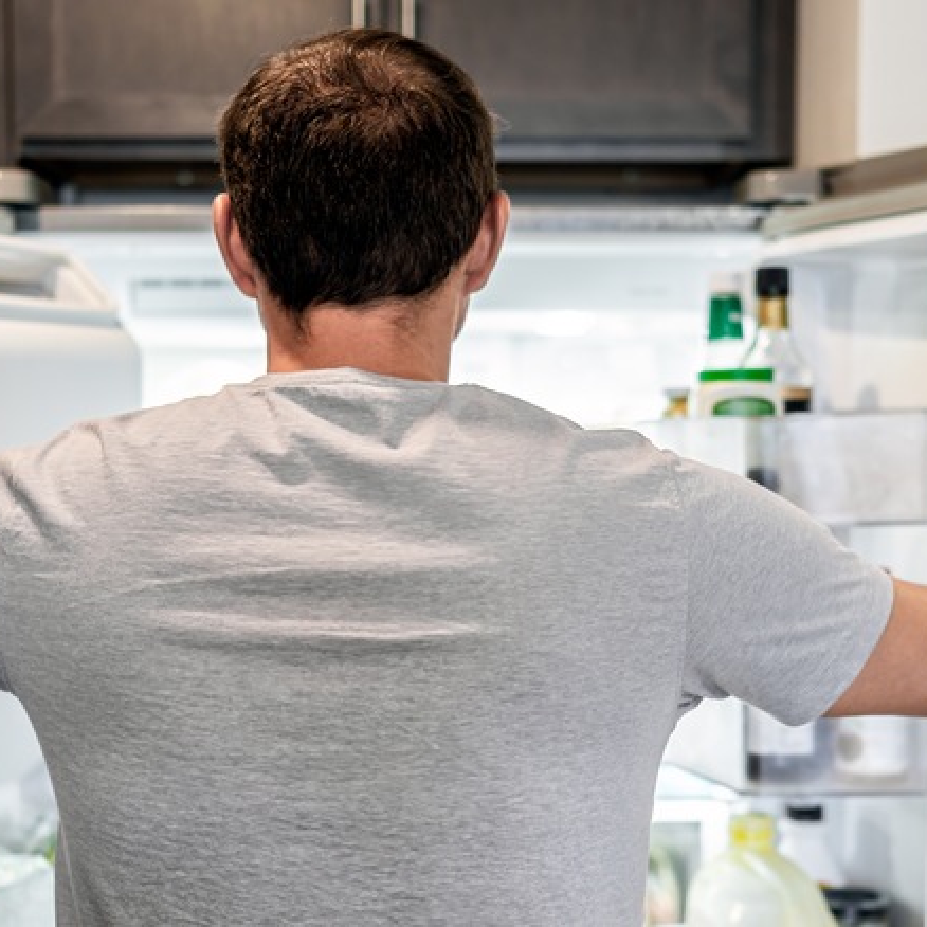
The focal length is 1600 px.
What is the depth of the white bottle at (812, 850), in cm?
169.7
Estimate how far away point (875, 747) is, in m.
1.487
